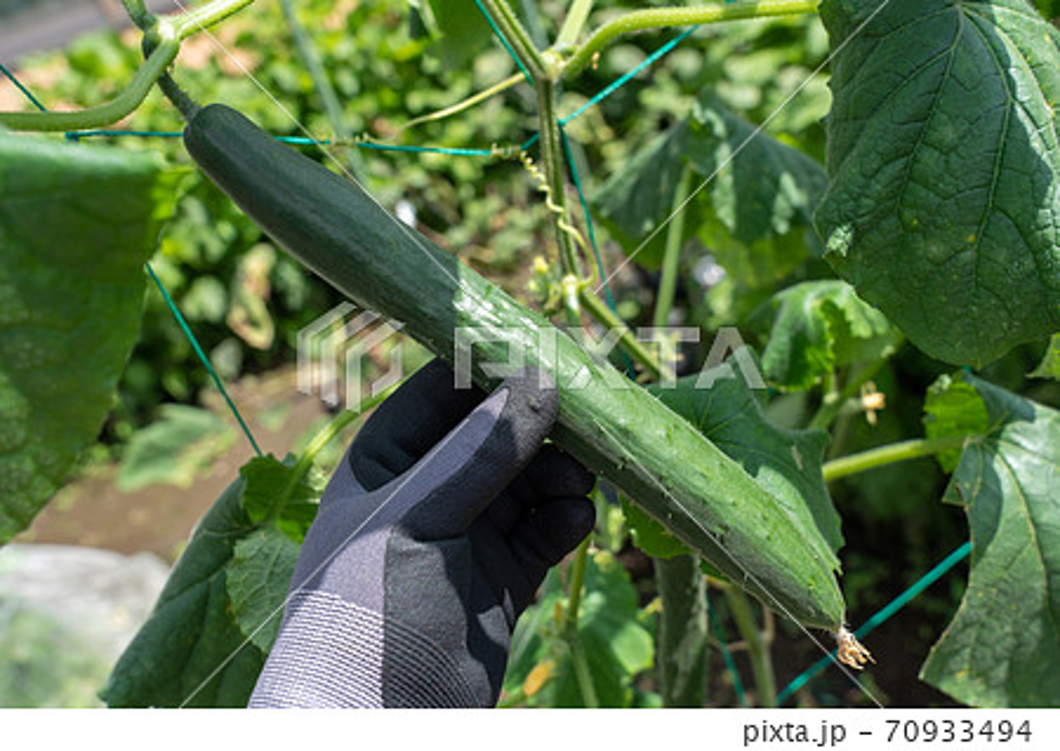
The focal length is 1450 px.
Of the gray knitted glove cuff and the cucumber leaf at x=222, y=596, the one sitting further away is the cucumber leaf.
The longest measurement of the cucumber at x=505, y=326 is around 0.273 m.
Tip to tip, the gray knitted glove cuff measures about 0.067 m.
